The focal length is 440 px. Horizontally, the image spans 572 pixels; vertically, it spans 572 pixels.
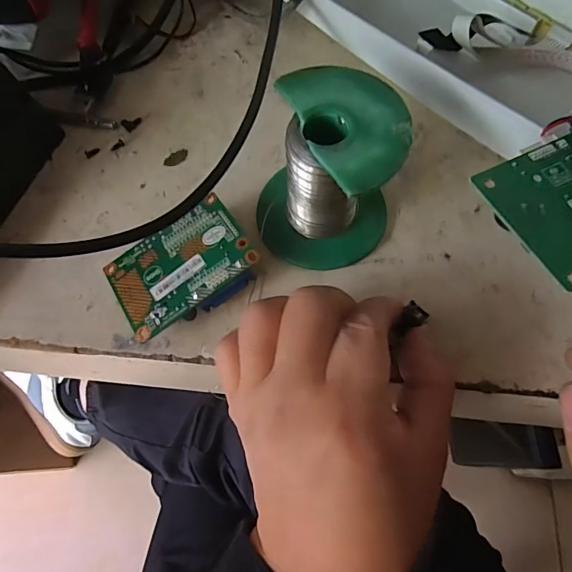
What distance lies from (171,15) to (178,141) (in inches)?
3.88

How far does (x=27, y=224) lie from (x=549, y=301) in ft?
0.917

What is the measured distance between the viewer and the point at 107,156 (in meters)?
0.260

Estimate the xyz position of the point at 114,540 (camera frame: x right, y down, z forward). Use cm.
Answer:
(-35.5, 52.8, 90.4)

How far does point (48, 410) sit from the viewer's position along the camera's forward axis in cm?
63.2

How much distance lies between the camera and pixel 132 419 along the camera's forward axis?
460mm

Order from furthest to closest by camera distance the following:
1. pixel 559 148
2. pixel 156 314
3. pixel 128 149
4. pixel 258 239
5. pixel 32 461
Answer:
1. pixel 32 461
2. pixel 128 149
3. pixel 258 239
4. pixel 156 314
5. pixel 559 148

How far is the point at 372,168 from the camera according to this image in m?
0.172

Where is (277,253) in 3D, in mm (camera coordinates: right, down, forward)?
(-5, -17, 232)

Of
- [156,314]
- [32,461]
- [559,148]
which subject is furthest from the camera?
[32,461]

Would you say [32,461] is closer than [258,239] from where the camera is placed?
No

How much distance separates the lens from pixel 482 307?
219 mm

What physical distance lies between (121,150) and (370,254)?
0.161 metres

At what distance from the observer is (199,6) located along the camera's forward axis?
0.305 m

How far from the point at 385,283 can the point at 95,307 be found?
0.150 metres

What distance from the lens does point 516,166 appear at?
0.557 feet

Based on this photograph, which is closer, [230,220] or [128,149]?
[230,220]

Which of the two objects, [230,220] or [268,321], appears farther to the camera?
[230,220]

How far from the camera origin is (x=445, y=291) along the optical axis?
0.222 m

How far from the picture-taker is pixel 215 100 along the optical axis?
10.80 inches

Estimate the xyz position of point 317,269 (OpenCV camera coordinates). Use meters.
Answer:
(0.017, -0.008, 0.229)

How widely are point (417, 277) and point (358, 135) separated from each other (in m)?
0.083

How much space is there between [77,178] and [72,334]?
96 mm
